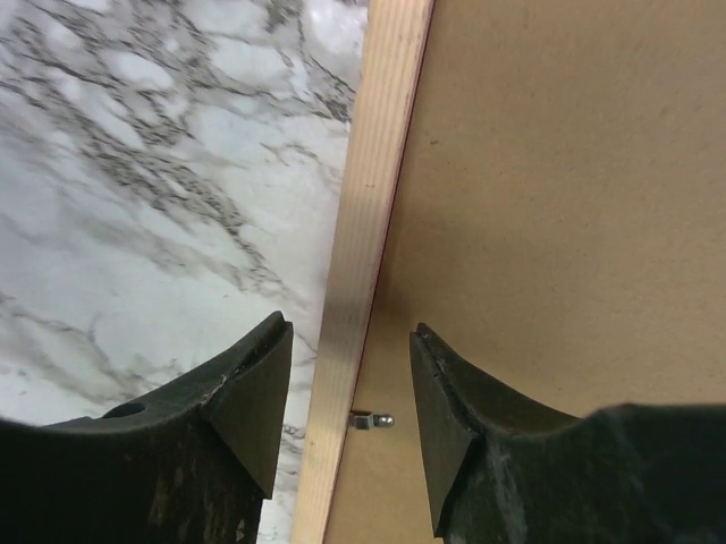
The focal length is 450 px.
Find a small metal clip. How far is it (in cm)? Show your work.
Pixel: (359, 419)
Opposite edges: (348, 419), (393, 423)
Span in the image = √((393 - 348)² + (423 - 419)²) = 45 px
Actual span ≈ 1.9 cm
Distance = focal length × actual span / span in the image = 450 × 1.9 / 45 = 19.0 cm
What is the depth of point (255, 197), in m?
0.16
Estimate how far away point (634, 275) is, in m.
0.14
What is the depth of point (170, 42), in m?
0.14
